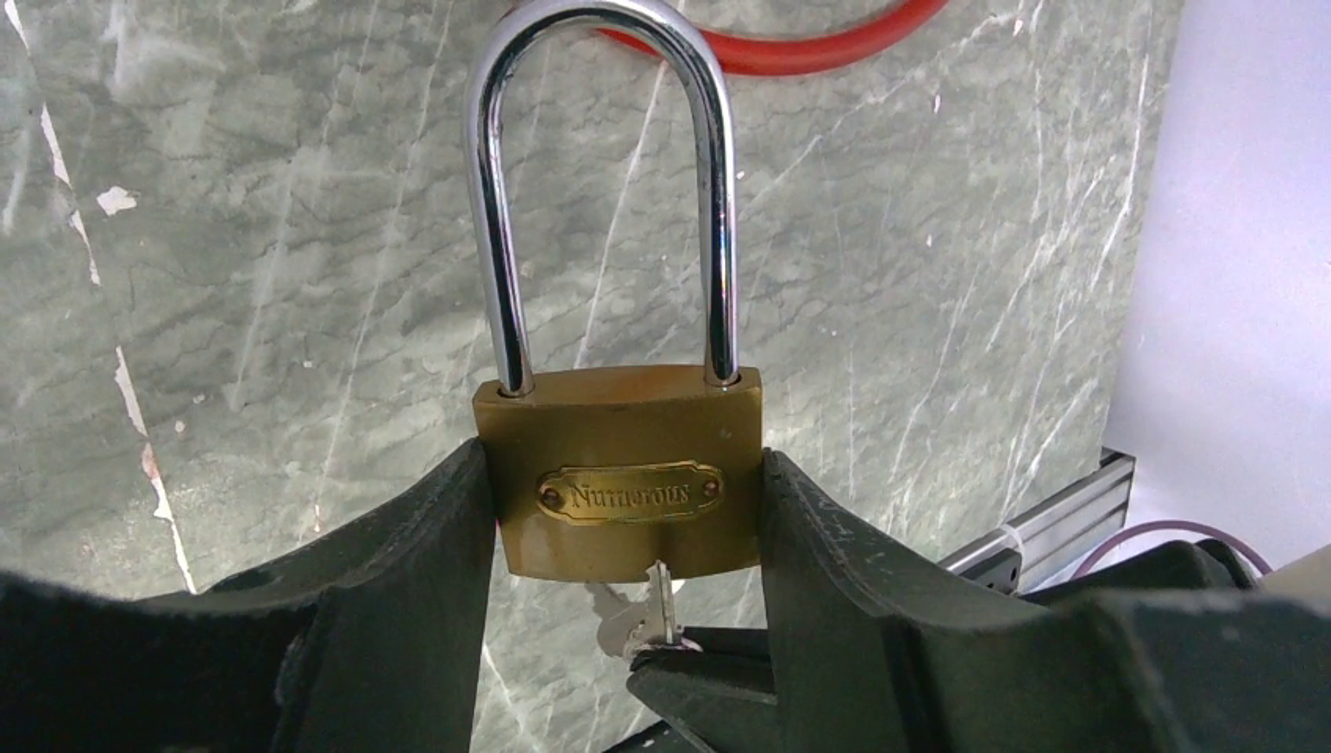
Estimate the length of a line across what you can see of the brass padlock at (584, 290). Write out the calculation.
Actual span ~ 4.8 cm
Endpoints: (487, 293), (735, 286)
Span in pixels = sqrt((735 - 487)**2 + (293 - 286)**2) = 248 px
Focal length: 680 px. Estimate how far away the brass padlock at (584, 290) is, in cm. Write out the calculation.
Distance = focal length * actual span / span in pixels = 680 * 4.8 / 248 = 13.2 cm
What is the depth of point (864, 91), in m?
0.301
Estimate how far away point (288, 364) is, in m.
0.197
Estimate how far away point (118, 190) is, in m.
0.167
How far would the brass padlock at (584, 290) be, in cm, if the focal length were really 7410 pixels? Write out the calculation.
Distance = focal length * actual span / span in pixels = 7410 * 4.8 / 248 = 143.4 cm
